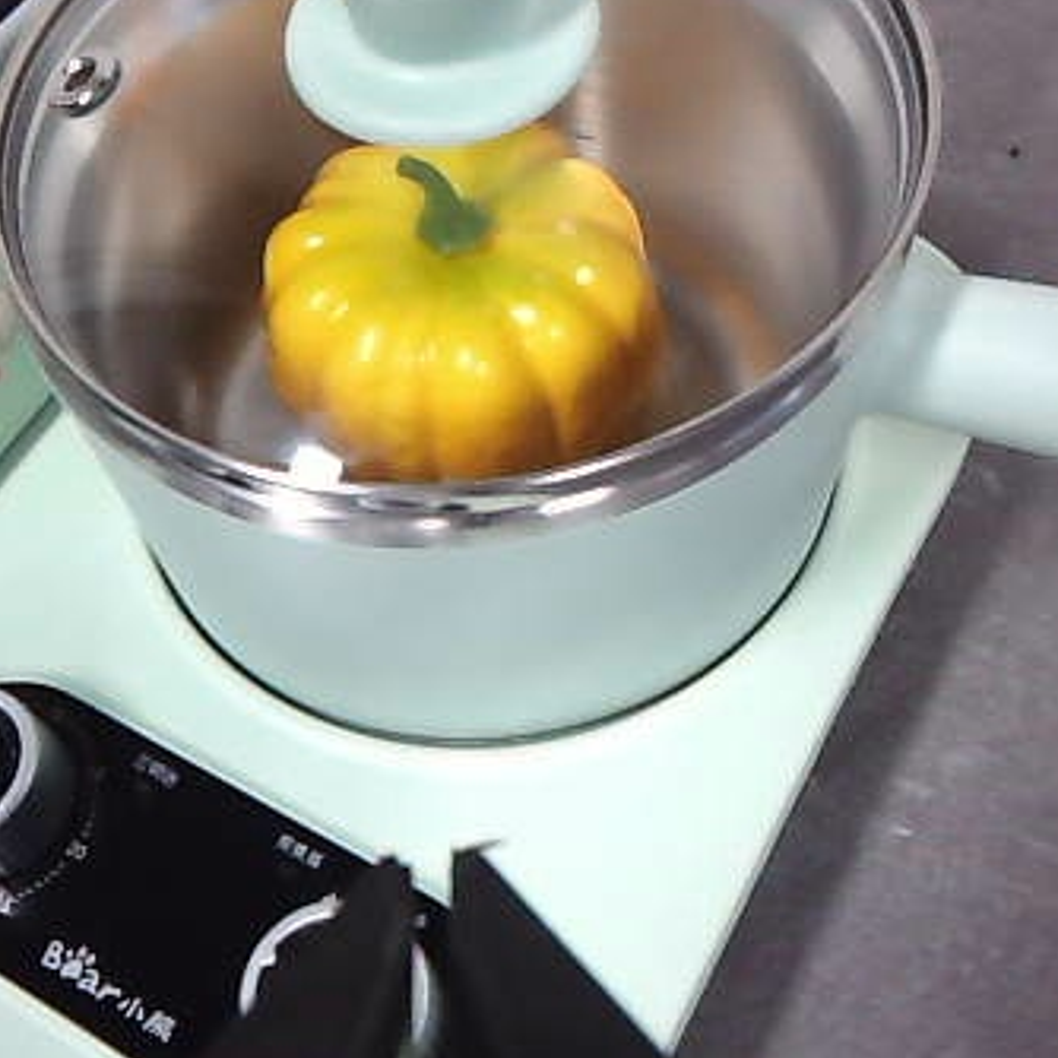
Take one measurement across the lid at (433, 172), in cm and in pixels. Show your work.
Real size ≈ 15.0 cm
Edge pixels: (1, 249), (934, 84)
Size in pixels = √((934 - 1)² + (249 - 84)²) = 947 px
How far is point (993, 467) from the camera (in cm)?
35.7
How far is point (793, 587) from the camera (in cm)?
28.6
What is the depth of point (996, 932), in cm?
30.2
